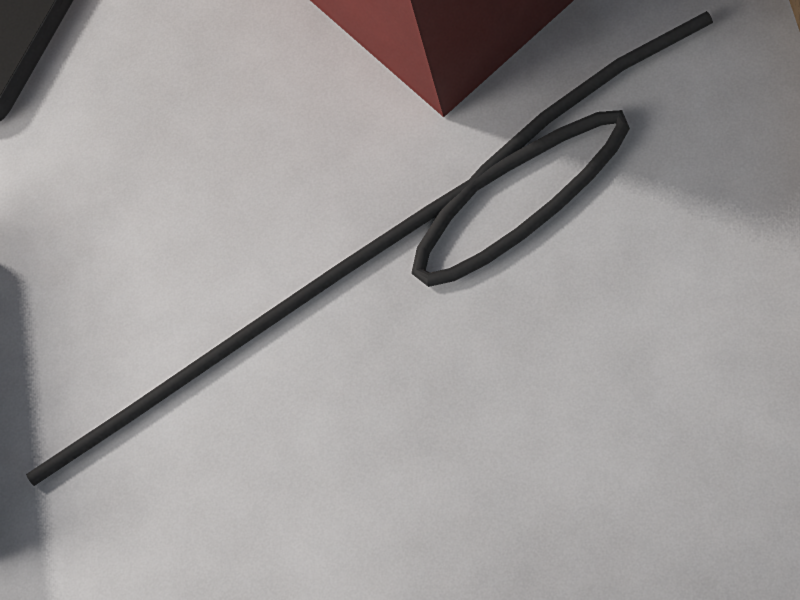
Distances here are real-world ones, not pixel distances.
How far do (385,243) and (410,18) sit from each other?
72 mm

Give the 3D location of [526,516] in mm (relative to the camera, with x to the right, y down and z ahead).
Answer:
(37, 63, 452)

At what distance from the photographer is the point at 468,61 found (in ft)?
1.618

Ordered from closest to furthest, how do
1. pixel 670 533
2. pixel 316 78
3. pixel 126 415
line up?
pixel 670 533
pixel 126 415
pixel 316 78

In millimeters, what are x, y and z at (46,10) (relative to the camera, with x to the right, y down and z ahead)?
(-122, -100, 540)

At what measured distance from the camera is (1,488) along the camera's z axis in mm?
483

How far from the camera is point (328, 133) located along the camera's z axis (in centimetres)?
51.2

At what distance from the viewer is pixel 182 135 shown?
521mm

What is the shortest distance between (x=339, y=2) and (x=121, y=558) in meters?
0.188

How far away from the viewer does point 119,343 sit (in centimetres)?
49.5

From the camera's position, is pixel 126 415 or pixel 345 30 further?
pixel 345 30

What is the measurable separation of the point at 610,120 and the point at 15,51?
0.204 metres

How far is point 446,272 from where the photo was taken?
48.1cm

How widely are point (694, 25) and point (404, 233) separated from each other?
115mm

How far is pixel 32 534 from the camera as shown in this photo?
1.559ft

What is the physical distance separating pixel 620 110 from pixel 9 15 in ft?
0.702

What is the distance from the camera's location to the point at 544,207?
0.484 metres

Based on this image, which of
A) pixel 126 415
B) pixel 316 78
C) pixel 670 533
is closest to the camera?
pixel 670 533

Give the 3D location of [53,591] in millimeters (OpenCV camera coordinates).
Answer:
(-103, 87, 467)

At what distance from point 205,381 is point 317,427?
0.040 metres

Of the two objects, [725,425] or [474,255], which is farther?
[474,255]

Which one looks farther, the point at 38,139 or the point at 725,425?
the point at 38,139

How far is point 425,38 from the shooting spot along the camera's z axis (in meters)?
0.465
